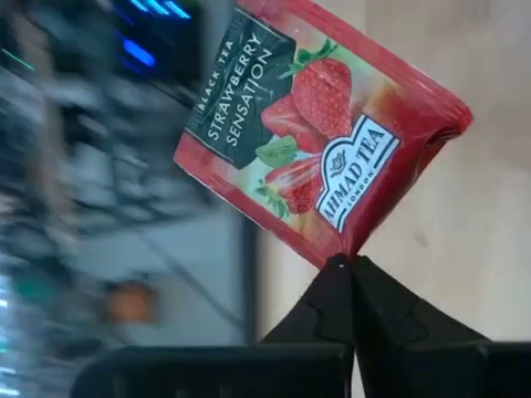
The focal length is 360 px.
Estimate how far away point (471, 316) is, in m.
0.188
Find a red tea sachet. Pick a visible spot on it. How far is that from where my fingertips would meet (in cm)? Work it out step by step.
Where the fingertips would meet: at (343, 264), depth: about 11.0 cm
Red tea sachet: at (306, 131), depth: about 10.1 cm
Ahead = object depth - fingertip depth = 10.1 - 11.0 = -0.9 cm
Right of the fingertips: about -1.1 cm
Down from the fingertips: about -3.9 cm
Total distance = sqrt(ahead^2 + right^2 + down^2) = sqrt((-0.9)^2 + (-1.1)^2 + (-3.9)^2) = 4.2 cm
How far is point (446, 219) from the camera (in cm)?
19.2
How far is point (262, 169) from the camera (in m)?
0.111
